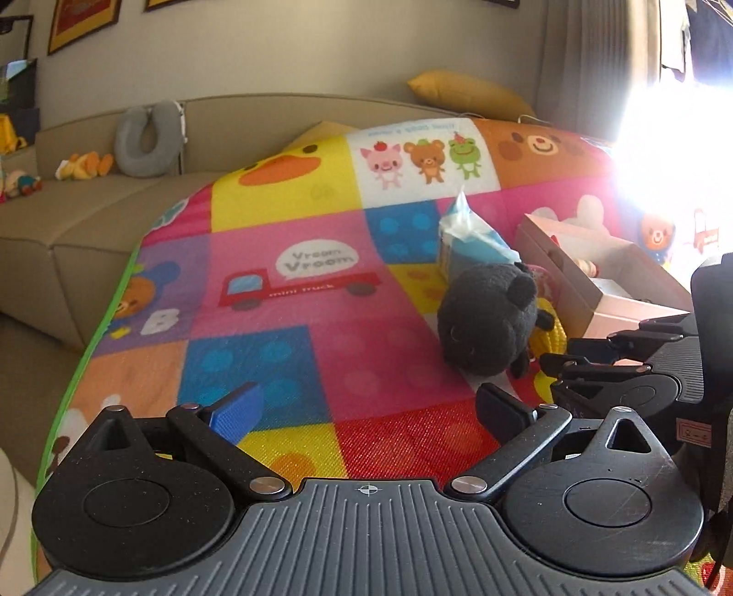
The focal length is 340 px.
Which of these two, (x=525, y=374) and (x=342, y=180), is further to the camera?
(x=342, y=180)

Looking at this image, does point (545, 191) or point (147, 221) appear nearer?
point (545, 191)

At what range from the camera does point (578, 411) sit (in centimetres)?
13.6

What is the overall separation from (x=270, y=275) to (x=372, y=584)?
13.16 inches

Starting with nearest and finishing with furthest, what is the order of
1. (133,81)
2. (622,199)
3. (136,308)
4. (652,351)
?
(652,351) → (136,308) → (622,199) → (133,81)

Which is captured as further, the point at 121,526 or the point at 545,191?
the point at 545,191

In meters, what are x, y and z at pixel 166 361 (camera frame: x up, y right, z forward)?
(-0.042, -0.146, 0.218)

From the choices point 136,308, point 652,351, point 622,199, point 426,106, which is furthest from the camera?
point 426,106

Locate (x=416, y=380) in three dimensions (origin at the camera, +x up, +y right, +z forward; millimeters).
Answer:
(-51, 33, 221)

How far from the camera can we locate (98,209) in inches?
28.54

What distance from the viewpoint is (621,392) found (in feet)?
0.412

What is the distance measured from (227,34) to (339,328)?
1.371 m

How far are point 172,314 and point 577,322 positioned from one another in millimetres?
350

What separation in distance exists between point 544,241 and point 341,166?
26.2 cm

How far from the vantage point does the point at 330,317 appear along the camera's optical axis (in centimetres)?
27.4

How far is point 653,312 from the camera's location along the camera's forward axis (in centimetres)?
21.6

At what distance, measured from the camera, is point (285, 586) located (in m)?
0.036

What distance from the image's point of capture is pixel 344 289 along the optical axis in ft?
1.027

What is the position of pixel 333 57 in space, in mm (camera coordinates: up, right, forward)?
(881, -118, 999)

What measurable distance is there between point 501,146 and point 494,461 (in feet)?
1.539

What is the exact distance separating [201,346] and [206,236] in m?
0.192

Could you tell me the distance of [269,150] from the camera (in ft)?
3.285

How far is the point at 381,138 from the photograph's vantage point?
430mm
